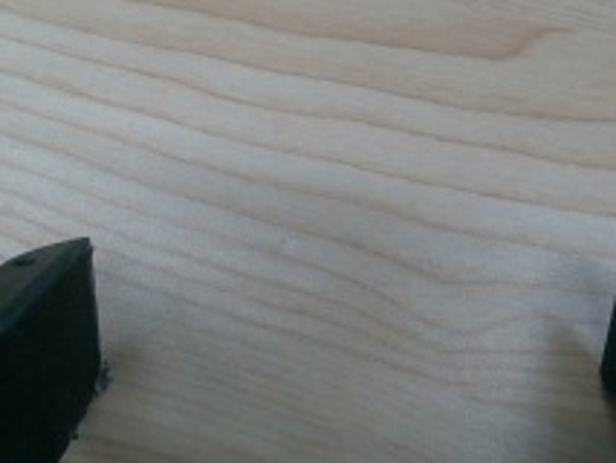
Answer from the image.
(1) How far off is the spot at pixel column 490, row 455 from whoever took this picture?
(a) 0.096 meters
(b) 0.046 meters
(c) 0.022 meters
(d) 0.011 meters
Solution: a
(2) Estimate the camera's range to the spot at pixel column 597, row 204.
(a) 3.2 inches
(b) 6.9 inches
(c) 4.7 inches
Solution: c
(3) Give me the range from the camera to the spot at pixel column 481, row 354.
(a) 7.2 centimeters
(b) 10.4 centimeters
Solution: b
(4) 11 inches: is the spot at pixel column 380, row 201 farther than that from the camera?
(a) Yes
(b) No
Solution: b
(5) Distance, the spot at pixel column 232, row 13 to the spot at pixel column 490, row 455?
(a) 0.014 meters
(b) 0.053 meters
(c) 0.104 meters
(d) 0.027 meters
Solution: c
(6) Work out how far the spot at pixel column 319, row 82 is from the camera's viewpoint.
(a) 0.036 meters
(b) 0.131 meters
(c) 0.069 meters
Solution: b
